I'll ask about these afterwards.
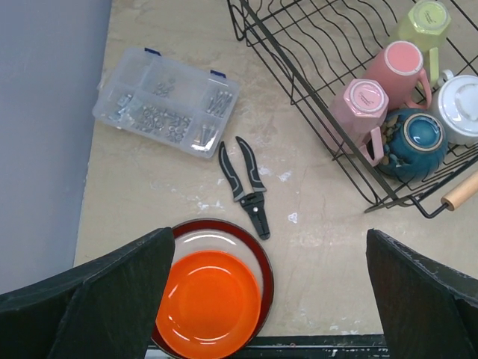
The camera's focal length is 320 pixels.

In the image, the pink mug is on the right.
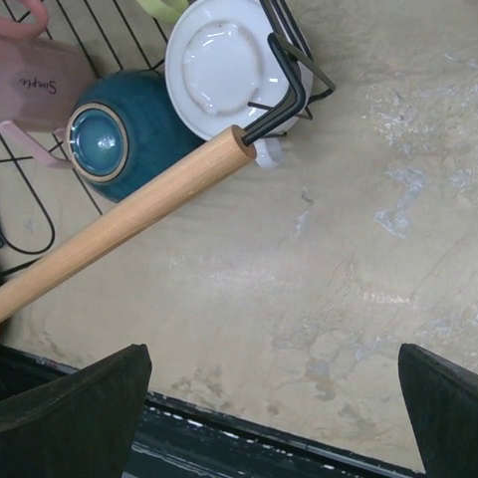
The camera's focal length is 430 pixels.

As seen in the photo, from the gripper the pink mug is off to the left.
